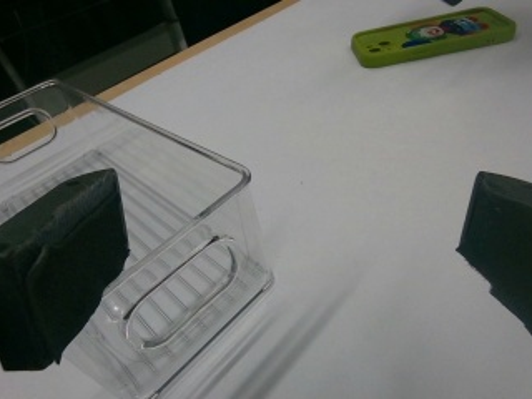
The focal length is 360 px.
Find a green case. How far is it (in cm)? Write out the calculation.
Pixel: (472, 29)
Opposite edges: (354, 52), (510, 21)
Span in the image = √((510 − 354)² + (52 − 21)²) = 159 px
Real span ≈ 15.6 cm
Distance = focal length × real span / span in the image = 360 × 15.6 / 159 = 35.3 cm
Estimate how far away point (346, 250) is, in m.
0.206
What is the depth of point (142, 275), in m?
0.128
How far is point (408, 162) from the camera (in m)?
0.251
